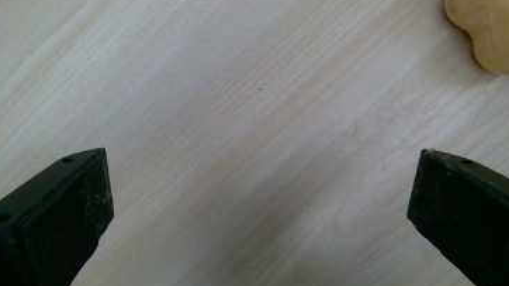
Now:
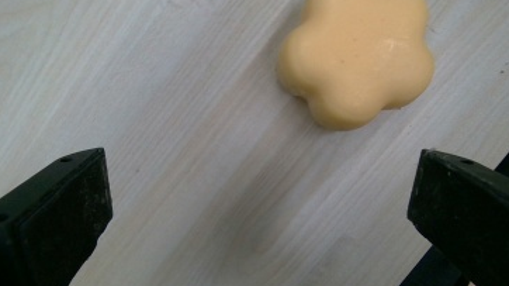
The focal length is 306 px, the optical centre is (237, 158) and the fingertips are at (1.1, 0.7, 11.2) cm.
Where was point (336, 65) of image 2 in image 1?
out of view
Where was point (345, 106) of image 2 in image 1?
out of view
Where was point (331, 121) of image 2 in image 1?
out of view
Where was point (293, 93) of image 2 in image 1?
[460, 24]
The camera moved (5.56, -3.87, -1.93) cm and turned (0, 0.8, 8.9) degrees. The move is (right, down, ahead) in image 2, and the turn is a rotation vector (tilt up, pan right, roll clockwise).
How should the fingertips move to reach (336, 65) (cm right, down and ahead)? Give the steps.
Same point in image 1: out of view, so can't triangulate
Depth by eye: about 12.1 cm
Right of the camera = (x - centre x) * depth / focal length = (336 - 237) * 12.1 / 306 = 3.9 cm
Down from the camera = (y - centre y) * depth / focal length = (65 - 158) * 12.1 / 306 = -3.7 cm
Offset = (right, down, depth) - fingertips = (3.9, -3.7, 12.1) - (1.1, 0.7, 11.2) = (2.8, -4.4, 0.9) cm
Between the fingers? no
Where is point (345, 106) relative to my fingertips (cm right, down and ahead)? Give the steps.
Same point in image 1: out of view, so can't triangulate
Depth by eye: about 12.3 cm
Right of the camera = (x - centre x) * depth / focal length = (345 - 237) * 12.3 / 306 = 4.3 cm
Down from the camera = (y - centre y) * depth / focal length = (106 - 158) * 12.3 / 306 = -2.1 cm
Offset = (right, down, depth) - fingertips = (4.3, -2.1, 12.3) - (1.1, 0.7, 11.2) = (3.2, -2.8, 1.1) cm
Between the fingers? no
